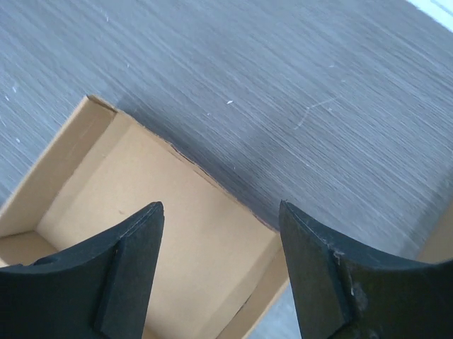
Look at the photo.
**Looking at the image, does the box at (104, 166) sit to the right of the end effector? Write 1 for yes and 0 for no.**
0

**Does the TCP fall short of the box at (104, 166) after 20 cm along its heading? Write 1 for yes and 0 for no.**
0

